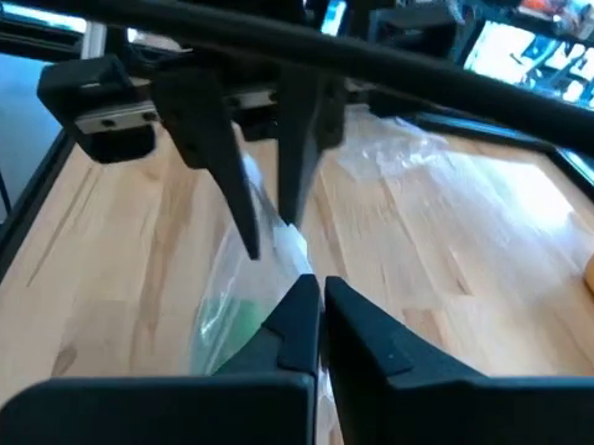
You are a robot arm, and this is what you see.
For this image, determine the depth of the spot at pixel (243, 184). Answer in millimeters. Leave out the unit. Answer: 166
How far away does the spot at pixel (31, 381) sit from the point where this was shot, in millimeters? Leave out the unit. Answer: 239
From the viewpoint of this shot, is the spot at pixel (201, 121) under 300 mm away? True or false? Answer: true
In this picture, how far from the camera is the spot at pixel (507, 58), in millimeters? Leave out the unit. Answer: 3283
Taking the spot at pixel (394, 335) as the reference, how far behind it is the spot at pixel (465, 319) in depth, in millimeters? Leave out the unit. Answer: 303
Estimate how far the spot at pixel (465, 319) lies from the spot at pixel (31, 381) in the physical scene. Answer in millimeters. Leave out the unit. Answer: 348
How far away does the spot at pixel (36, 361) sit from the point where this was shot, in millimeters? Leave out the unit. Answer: 248
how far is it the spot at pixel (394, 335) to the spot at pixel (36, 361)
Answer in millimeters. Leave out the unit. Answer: 264
